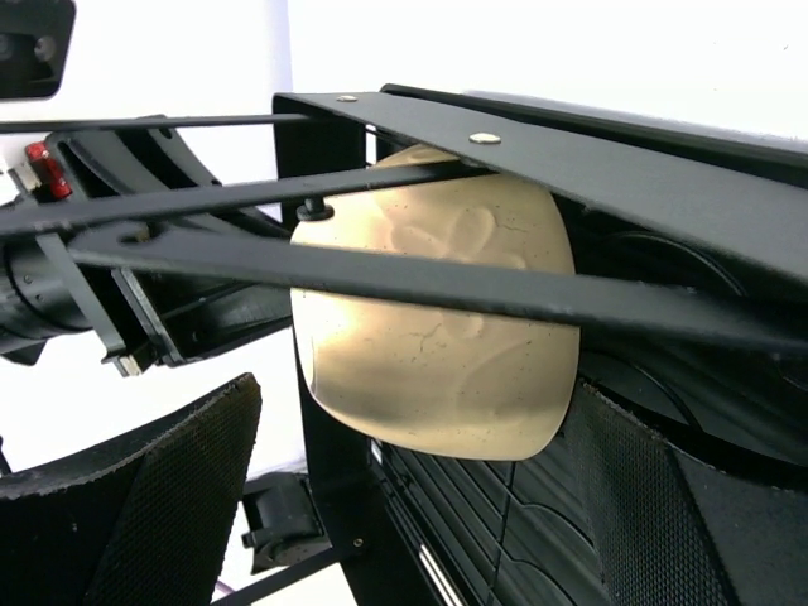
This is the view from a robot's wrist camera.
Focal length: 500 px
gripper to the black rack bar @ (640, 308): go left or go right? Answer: I'm going with right.
